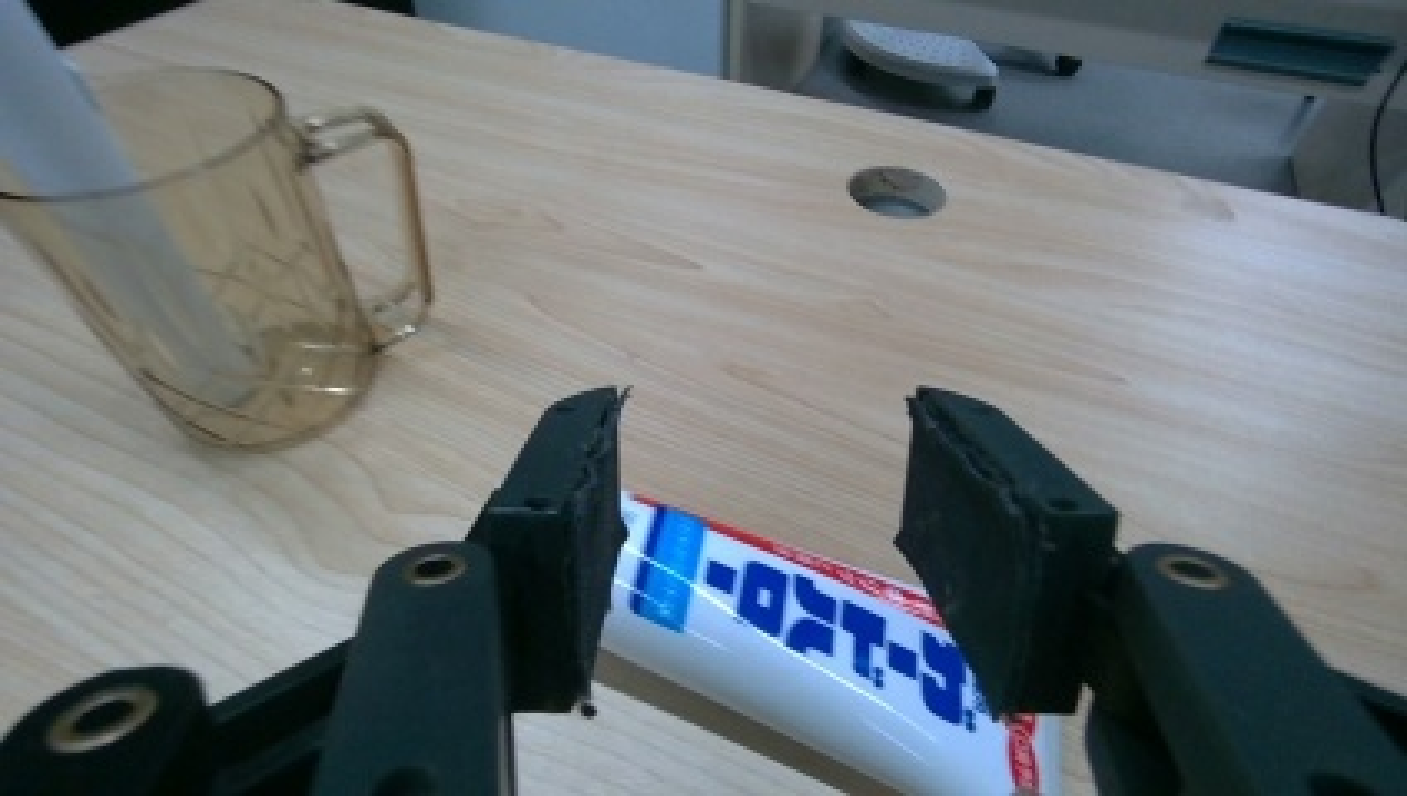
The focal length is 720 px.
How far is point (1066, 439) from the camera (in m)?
0.256
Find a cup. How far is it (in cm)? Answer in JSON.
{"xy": [194, 257], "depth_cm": 19.2}
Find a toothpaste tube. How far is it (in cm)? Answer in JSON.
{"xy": [804, 638], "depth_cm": 17.3}
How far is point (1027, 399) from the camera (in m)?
0.269
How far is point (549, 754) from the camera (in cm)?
18.1
